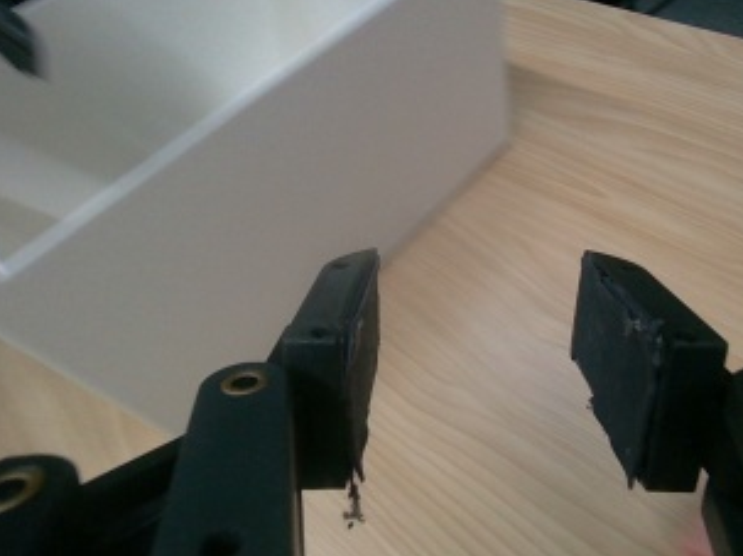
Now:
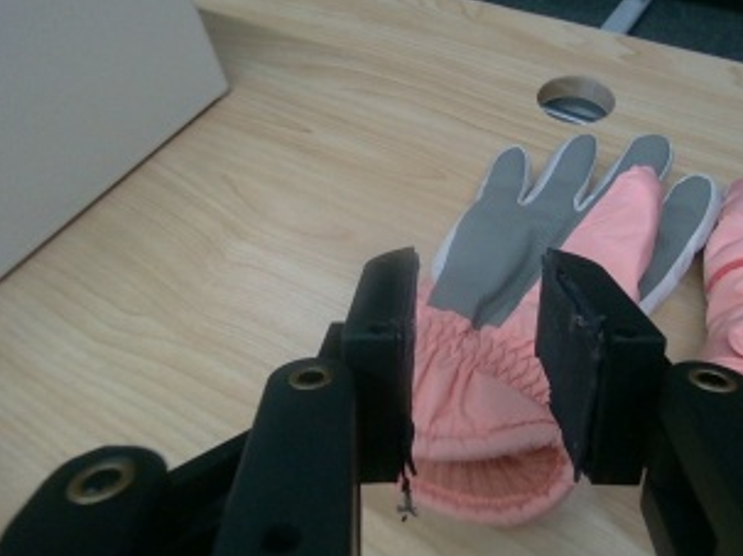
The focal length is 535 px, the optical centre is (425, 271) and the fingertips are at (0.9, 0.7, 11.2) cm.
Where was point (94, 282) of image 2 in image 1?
[403, 342]
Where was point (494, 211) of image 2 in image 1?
out of view
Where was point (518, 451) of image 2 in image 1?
out of view
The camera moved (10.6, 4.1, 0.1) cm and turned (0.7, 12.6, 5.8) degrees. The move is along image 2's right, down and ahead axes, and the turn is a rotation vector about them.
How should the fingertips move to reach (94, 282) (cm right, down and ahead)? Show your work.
In image 1: (403, 342)
Lens distortion: small
Corrected for the turn = (403, 342) rotated by (-0.7, -12.6, -5.8) degrees = (290, 359)
Parallax in x = 290 - 94 = 196 px
Pixels from centre = 290 - 425 = -135 px
Depth = (focal length * move right - pixels from centre * move ahead) / parallax = (535 * 10.6 - (-135) * 0.1) / 196 = (5671 - (-13.5)) / 196 = 5684.5 / 196 = 29.0 cm
Right of the camera ~ -18.1 cm
Down from the camera ~ 0.6 cm
From the fingertips = (right, down, depth) - fingertips = (-18.1, 0.6, 29.0) - (0.9, 0.7, 11.2) = (-19.0, -0.1, 17.8) cm
If I closed now, would that point be between the fingertips? no
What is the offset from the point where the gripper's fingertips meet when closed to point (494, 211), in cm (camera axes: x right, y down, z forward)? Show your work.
In image 1: out of view, so can't triangulate
Estimated depth ~ 25.5 cm
Right of the camera = (x - centre x) * depth / focal length = (494 - 425) * 25.5 / 535 = 3.3 cm
Down from the camera = (y - centre y) * depth / focal length = (211 - 271) * 25.5 / 535 = -2.9 cm
From the fingertips = (right, down, depth) - fingertips = (3.3, -2.9, 25.5) - (0.9, 0.7, 11.2) = (2.4, -3.6, 14.3) cm
If I closed now, would that point be between the fingertips? no
